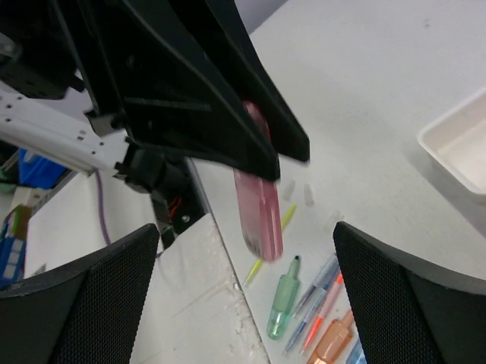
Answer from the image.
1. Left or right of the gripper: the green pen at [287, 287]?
Right.
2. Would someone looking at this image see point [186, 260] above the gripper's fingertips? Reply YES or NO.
NO.
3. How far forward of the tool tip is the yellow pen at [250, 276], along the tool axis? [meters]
0.102 m.
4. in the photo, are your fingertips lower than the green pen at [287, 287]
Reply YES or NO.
NO.
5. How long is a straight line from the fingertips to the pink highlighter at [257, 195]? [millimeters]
21 mm.
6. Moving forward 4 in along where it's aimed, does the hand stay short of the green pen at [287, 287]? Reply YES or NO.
NO.
